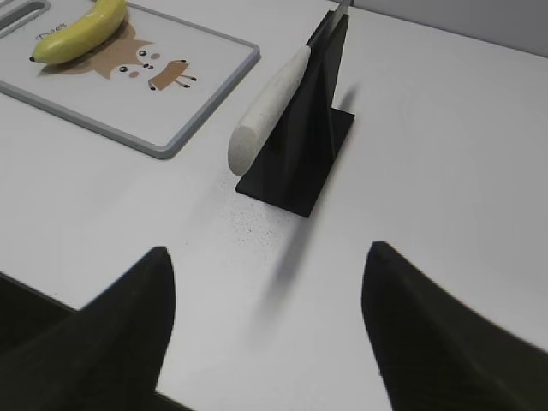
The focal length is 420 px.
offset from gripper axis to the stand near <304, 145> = Right 3.7 centimeters; down 5.7 centimeters
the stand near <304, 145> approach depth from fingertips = 28.7 centimeters
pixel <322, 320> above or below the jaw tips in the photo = Below
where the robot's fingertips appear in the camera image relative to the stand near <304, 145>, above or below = Below
